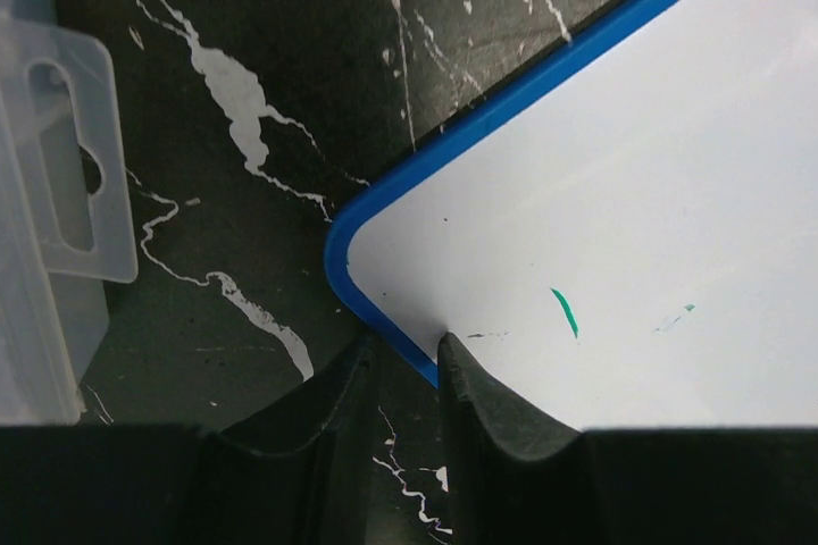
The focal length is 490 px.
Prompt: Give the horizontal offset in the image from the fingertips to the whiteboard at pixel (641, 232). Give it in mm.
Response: 67 mm right

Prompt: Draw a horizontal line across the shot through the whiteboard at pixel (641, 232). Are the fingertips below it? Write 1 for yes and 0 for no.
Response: 1

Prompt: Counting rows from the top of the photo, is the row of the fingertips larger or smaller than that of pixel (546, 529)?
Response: Smaller

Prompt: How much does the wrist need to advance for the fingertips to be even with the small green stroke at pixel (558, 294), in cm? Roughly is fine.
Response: ~1 cm

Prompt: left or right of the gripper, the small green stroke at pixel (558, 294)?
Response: Right

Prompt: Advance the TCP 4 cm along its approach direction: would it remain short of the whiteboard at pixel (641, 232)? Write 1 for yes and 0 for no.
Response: 0

